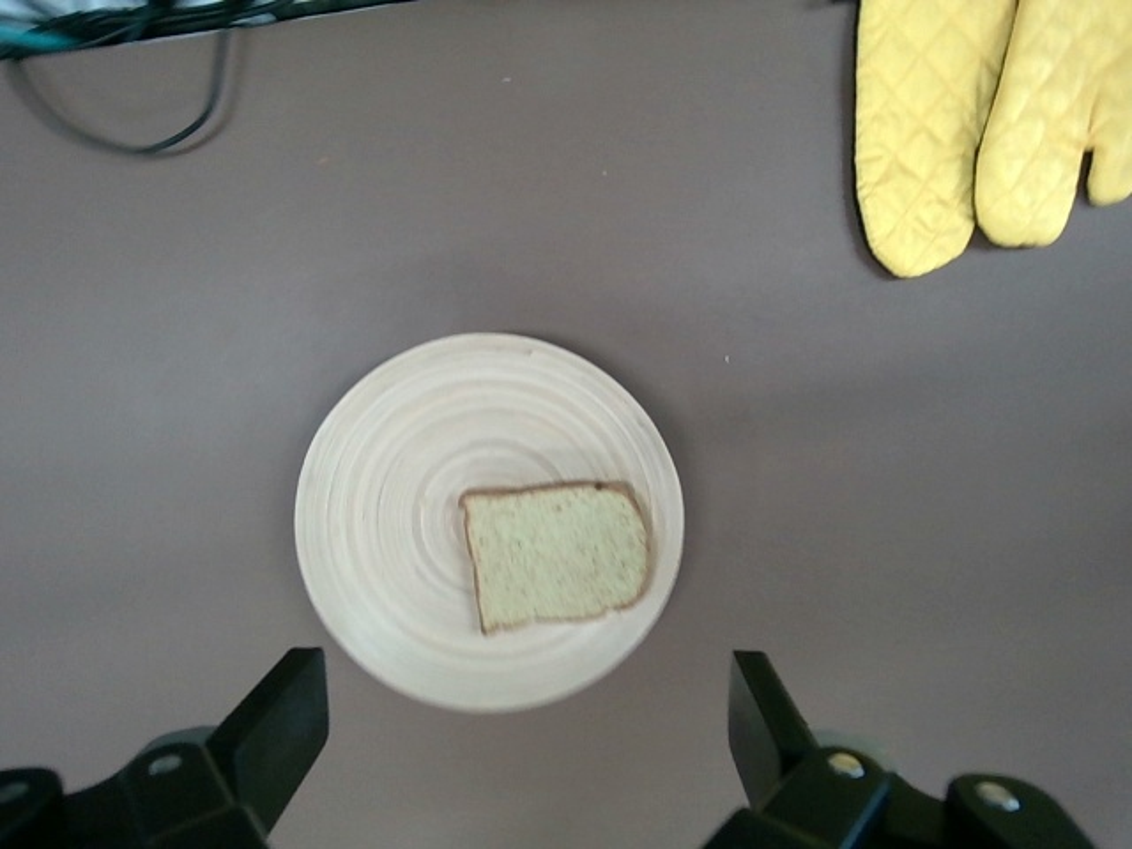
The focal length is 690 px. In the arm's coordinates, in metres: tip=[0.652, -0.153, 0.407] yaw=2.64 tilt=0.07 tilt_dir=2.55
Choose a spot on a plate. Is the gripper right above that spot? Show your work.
Plate: pixel (388, 515)
Going straight down, the gripper lands at: (524, 462)
Offset right in the picture ≈ -0.112 m
Offset up in the picture ≈ -0.041 m
Picture right, in the arm's axes = (cos(yaw), sin(yaw)) = (cos(2.64), sin(2.64)) = (-0.877, 0.481)
Picture up, in the arm's axes = (-sin(yaw), cos(yaw)) = (-0.481, -0.877)
Move = offset right × picture right + offset up × picture up = -0.112 × (-0.877, 0.481) + (-0.041) × (-0.481, -0.877) = (0.118, -0.018) m
New position = tip + move = (0.652, -0.153) + (0.118, -0.018) = (0.770, -0.171) m
Length of the move = √(0.118² + (-0.018)²) = 0.119 m
Lined up (within 0.02 m)? 0.119 ≥ 0.02, so no
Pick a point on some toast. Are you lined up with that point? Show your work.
Toast: pixel (559, 554)
Going straight down, the gripper lands at: (524, 462)
Offset right in the picture ≈ 0.027 m
Offset up in the picture ≈ -0.072 m
Picture right, in the arm's axes = (cos(yaw), sin(yaw)) = (cos(2.64), sin(2.64)) = (-0.877, 0.481)
Picture up, in the arm's axes = (-sin(yaw), cos(yaw)) = (-0.481, -0.877)
Move = offset right × picture right + offset up × picture up = 0.027 × (-0.877, 0.481) + (-0.072) × (-0.481, -0.877) = (0.011, 0.076) m
New position = tip + move = (0.652, -0.153) + (0.011, 0.076) = (0.663, -0.077) m
Length of the move = √(0.011² + 0.076²) = 0.077 m
Lined up (within 0.02 m)? 0.077 ≥ 0.02, so no
